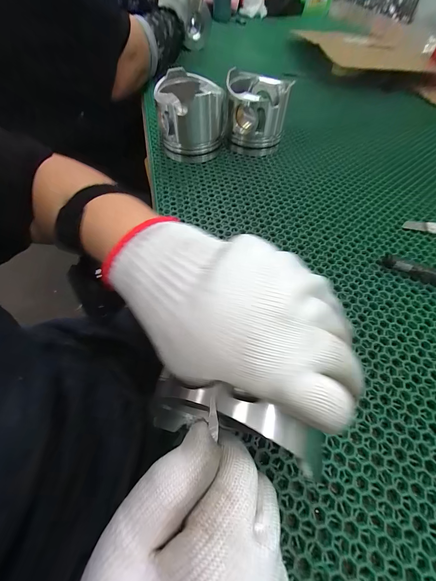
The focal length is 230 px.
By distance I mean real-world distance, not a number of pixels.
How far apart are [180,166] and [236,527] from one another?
0.458 metres

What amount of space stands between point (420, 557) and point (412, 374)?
13.5 cm

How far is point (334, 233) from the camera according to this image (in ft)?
1.113

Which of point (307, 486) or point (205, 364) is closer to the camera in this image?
point (205, 364)

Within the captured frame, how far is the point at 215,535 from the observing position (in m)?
0.086

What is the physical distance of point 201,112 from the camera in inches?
14.77

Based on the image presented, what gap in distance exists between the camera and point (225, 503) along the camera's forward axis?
0.304ft

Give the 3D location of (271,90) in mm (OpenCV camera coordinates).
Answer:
(91, -341, 399)

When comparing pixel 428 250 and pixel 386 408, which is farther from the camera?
pixel 428 250

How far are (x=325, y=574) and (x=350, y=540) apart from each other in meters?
0.028

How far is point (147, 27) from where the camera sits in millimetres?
504

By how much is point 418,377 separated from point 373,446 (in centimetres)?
8.7

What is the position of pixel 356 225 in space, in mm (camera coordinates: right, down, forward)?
(206, -97, 348)

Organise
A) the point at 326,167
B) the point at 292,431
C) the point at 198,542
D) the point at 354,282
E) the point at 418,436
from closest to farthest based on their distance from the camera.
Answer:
the point at 198,542 → the point at 292,431 → the point at 418,436 → the point at 354,282 → the point at 326,167

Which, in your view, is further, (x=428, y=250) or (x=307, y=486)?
(x=428, y=250)

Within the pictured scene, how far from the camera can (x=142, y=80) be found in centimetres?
54.4

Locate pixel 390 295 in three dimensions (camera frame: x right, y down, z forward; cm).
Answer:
(20.8, 0.6, 28.2)

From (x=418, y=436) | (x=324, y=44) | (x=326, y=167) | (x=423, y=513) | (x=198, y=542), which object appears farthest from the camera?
(x=324, y=44)

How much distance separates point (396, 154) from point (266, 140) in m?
0.415

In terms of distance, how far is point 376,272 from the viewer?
0.302 metres

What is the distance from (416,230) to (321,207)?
136 mm

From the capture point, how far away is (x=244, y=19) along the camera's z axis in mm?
905

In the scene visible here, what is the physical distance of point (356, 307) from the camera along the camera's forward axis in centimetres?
27.3
